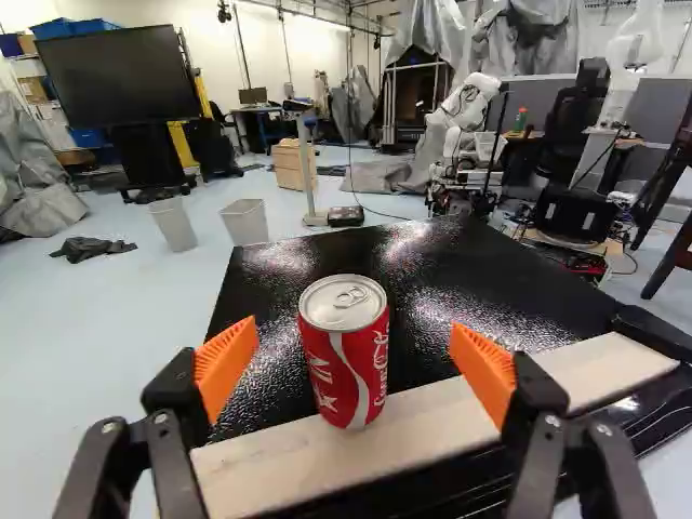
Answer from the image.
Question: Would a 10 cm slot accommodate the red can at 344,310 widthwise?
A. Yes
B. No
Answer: A

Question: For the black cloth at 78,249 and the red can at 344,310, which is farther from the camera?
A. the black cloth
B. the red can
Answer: A

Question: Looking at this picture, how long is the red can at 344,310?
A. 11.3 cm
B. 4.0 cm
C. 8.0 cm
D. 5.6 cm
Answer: A

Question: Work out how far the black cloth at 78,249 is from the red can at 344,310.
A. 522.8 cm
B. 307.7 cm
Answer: B

